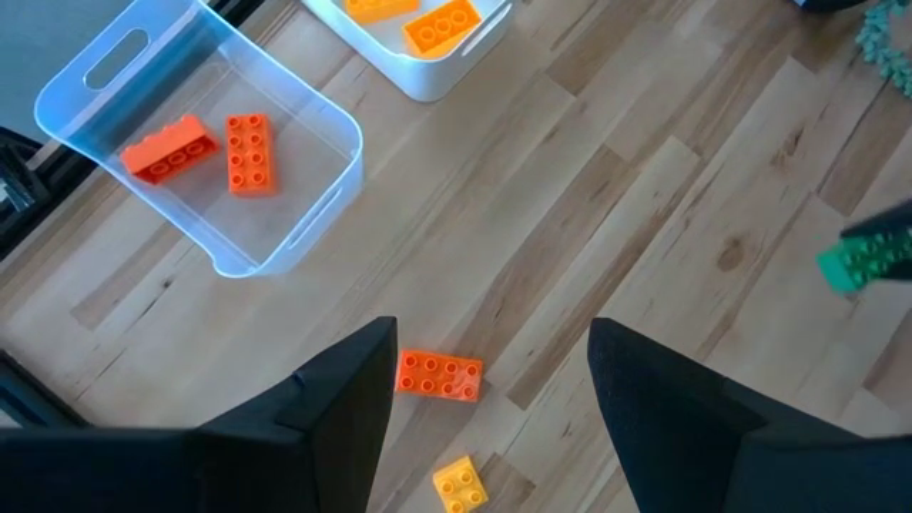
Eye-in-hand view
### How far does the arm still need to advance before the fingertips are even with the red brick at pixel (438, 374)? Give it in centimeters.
Approximately 20.6 centimeters.

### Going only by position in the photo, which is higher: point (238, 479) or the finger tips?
The finger tips are higher in the photo.

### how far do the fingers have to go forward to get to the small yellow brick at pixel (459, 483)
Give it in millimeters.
Around 175 millimeters to go.

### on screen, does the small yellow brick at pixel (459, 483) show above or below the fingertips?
In the picture, the small yellow brick at pixel (459, 483) is below the fingertips.

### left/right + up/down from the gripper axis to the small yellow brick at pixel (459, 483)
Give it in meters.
Go 0.011 meters to the left and 0.224 meters down.

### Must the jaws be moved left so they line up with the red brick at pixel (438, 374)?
yep

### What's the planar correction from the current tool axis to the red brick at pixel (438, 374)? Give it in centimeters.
The in-plane displacement from the gripper axis to the red brick at pixel (438, 374) amounts to 2.7 centimeters to the left and 14.6 centimeters down.

